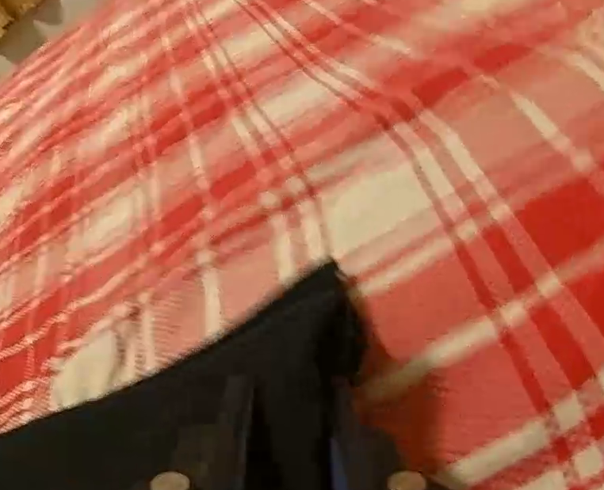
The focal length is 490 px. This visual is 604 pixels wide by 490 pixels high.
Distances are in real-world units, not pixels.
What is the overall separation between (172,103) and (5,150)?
1.398 feet

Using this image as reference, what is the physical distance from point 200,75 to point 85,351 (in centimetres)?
32.1

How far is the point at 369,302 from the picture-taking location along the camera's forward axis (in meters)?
0.178

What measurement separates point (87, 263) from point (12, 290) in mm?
104

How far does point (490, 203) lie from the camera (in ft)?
0.582

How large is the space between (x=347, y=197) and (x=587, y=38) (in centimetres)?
16.3

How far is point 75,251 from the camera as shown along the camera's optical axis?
36.2 cm

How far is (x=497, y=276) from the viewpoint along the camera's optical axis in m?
0.153

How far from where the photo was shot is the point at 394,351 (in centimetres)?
15.7

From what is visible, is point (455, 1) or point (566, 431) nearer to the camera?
point (566, 431)

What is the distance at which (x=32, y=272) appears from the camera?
0.377 meters

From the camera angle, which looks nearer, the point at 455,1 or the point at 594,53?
the point at 594,53

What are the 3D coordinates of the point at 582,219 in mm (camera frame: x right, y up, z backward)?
(97, 10, -149)

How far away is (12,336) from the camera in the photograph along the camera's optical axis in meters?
0.330

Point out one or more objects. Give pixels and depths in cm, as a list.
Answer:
- pants [59, 457]: 20.7 cm

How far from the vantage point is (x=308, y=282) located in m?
0.191

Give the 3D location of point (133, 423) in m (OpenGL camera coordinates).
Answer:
(-0.074, -0.078, -0.195)

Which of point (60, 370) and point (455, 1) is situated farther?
point (455, 1)
